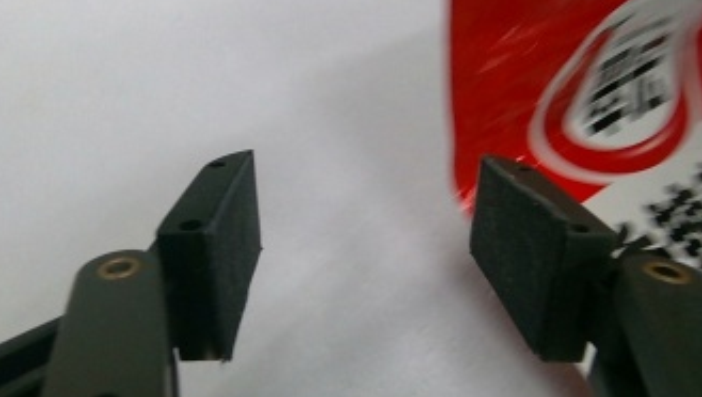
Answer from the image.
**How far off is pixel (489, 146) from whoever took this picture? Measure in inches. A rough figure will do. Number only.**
7

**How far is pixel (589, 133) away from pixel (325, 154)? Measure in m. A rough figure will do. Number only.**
0.10

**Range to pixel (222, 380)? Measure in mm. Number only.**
134

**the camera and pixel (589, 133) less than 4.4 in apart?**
No.

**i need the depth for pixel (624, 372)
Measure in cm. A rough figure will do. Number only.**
7

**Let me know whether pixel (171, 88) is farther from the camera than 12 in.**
No.

